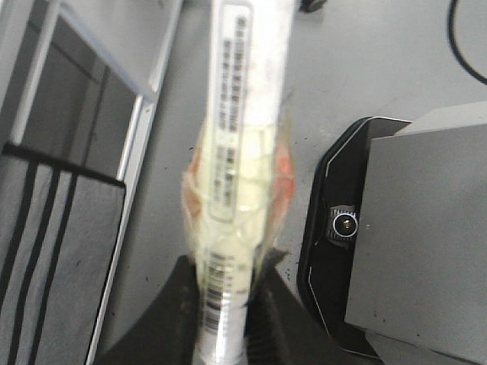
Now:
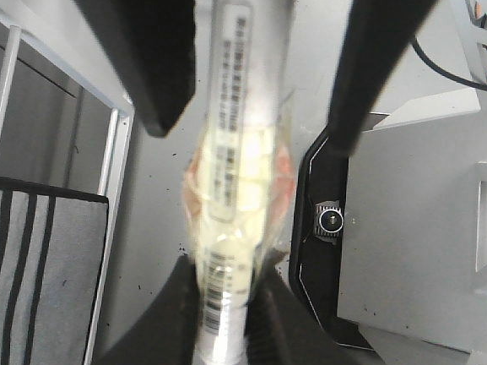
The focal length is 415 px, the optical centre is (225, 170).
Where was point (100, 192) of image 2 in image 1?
[118, 177]
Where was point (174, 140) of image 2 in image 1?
[191, 135]
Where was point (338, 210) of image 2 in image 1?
[353, 215]
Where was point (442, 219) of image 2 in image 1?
[462, 228]
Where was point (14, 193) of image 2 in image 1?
[39, 166]
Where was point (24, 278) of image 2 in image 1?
[42, 254]
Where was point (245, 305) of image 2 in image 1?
moved
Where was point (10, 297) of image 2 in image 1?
[27, 271]
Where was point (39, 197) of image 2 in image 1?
[62, 173]
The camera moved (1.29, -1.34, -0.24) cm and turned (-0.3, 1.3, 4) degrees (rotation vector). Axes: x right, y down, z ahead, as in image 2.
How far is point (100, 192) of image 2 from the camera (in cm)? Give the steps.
In image 1: (118, 177)
Lens distortion: small
With the camera's turn undone = (118, 177) rotated by (0.3, -1.3, -4) degrees = (109, 183)
Parallax in x = 109 - 100 = 9 px, too small to triangulate
Depth: about 61.9 cm
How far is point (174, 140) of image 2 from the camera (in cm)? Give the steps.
In image 1: (191, 135)
Lens distortion: small
With the camera's turn undone = (191, 135) rotated by (0.3, -1.3, -4) degrees = (179, 136)
Parallax in x = 179 - 174 = 5 px, too small to triangulate
Depth: about 107.6 cm
